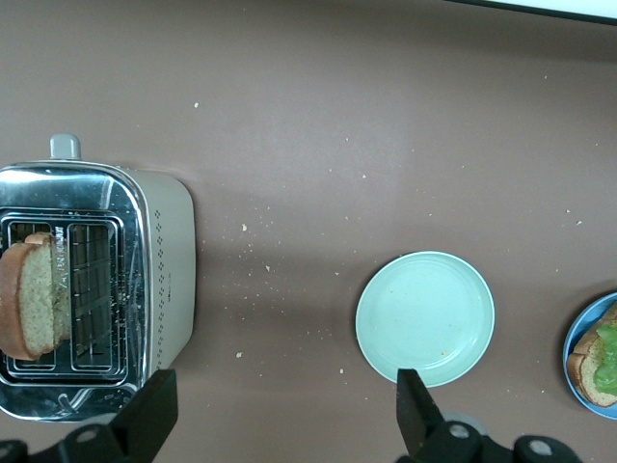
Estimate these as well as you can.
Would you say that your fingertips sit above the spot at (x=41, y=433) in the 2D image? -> Yes
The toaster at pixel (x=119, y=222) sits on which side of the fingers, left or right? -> Left
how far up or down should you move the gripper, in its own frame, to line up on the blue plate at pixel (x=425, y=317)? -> Down: 9.0cm
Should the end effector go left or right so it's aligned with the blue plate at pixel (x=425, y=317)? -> Right
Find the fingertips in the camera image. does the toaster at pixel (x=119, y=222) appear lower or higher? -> Higher
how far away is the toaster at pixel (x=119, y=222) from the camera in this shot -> Around 33.6cm
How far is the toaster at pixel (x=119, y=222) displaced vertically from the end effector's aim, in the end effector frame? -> Up: 5.9cm
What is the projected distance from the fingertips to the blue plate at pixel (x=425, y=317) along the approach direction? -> Around 37.3cm
